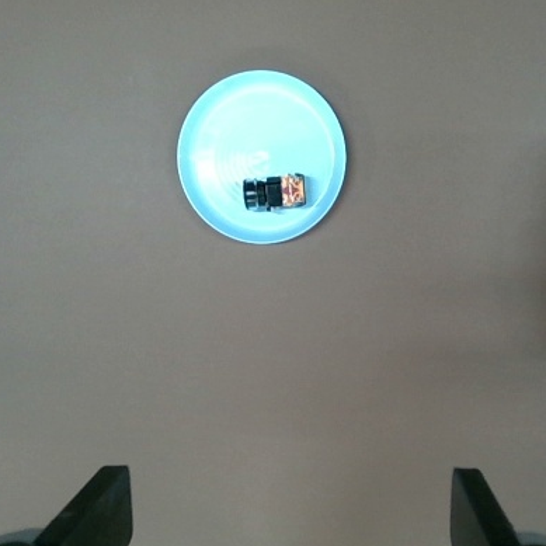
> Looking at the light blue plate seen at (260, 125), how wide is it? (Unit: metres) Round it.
Best guess: 0.18 metres.
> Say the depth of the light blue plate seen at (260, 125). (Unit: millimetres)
I'd say 599 millimetres.
